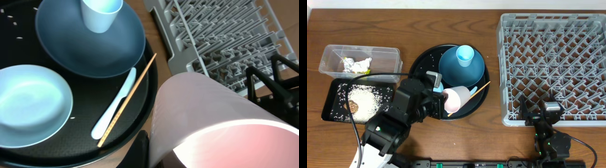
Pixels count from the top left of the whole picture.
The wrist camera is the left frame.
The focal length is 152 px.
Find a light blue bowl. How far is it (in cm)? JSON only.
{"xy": [32, 105], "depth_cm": 25.5}
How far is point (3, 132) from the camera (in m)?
0.22
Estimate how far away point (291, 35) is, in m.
0.67
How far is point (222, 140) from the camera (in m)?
0.11
